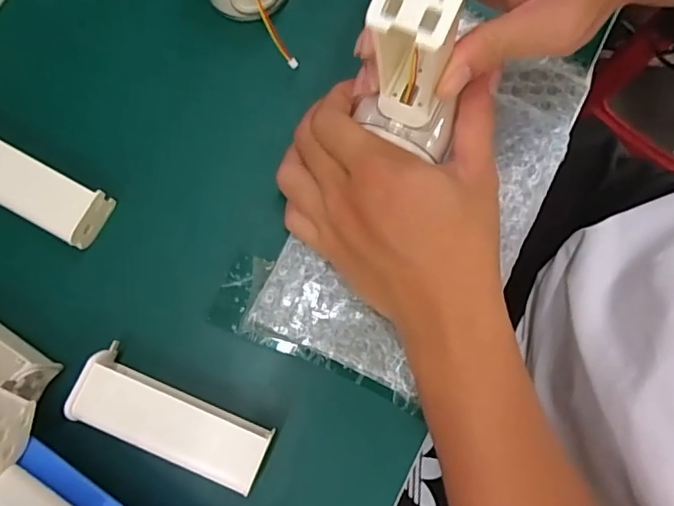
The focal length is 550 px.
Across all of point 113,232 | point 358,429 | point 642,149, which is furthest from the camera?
point 642,149

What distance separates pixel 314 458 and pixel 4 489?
0.489 feet

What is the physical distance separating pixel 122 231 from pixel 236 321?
0.105 metres

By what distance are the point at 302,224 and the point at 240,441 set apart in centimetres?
11.7

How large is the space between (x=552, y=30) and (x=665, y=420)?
196mm

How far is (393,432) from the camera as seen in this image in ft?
0.998

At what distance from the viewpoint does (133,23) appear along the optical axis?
36.7cm

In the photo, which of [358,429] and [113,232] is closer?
[358,429]

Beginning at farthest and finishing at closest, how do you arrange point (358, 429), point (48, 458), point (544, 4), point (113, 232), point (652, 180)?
point (652, 180) → point (113, 232) → point (358, 429) → point (48, 458) → point (544, 4)

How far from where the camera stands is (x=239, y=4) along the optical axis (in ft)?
1.067

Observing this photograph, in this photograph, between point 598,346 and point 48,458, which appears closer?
point 48,458

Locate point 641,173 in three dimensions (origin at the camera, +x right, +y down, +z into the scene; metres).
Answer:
(0.277, -0.072, 0.505)

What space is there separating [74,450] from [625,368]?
293 mm

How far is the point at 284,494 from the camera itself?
294mm

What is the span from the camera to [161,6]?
363 millimetres

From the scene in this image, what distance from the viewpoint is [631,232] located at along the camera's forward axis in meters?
0.359

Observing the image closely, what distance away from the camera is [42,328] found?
306 millimetres

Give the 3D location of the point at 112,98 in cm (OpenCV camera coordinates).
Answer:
(-15.3, -10.5, 36.9)

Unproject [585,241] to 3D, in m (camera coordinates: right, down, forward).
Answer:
(0.175, -0.008, 0.390)

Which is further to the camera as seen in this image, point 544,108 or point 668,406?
point 544,108

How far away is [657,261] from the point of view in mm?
315

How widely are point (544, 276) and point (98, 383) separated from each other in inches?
12.81

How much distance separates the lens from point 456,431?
0.890ft
